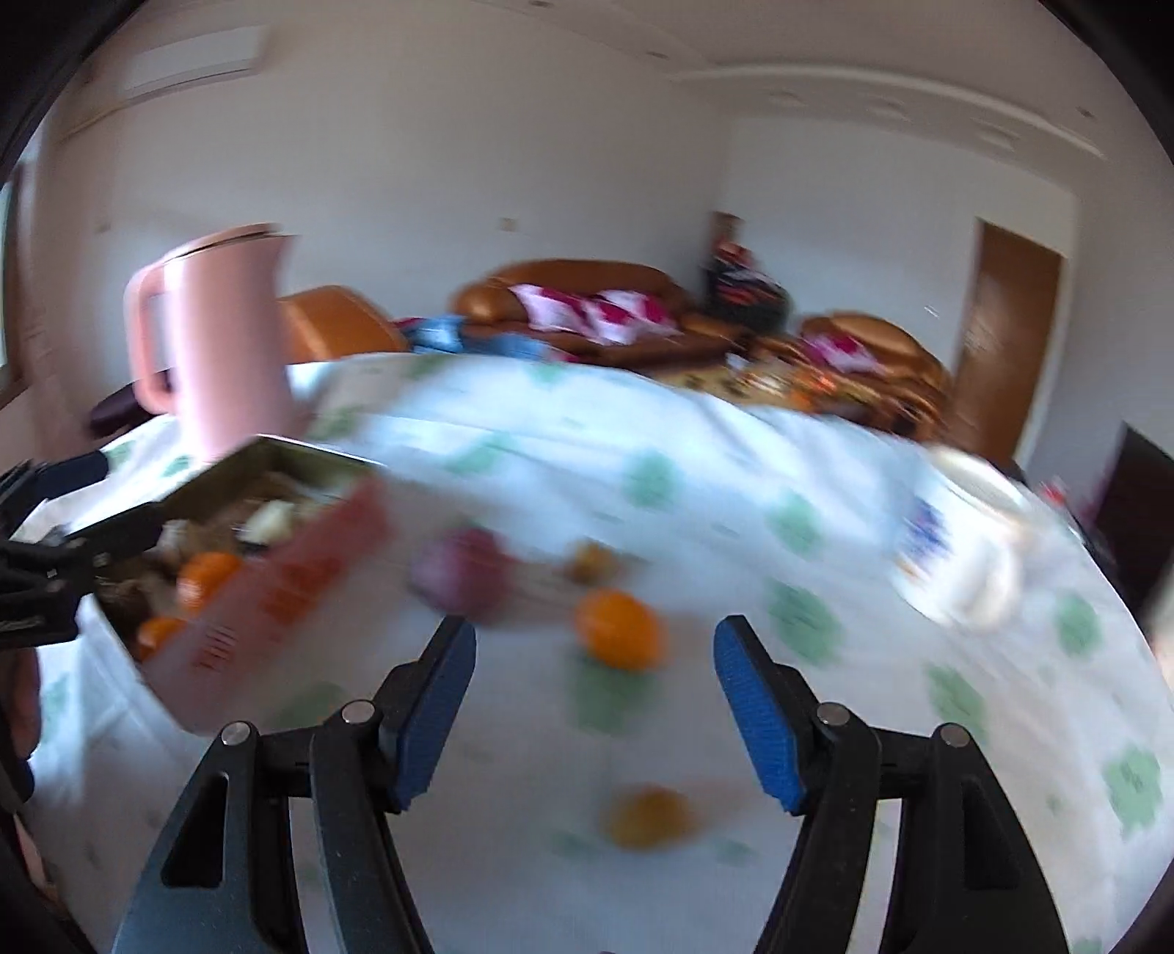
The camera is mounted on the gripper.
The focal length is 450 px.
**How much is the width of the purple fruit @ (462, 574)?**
4.4 cm.

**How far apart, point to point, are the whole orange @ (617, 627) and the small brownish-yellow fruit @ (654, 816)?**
8.8 cm.

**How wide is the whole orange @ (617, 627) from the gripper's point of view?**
3.9 cm.

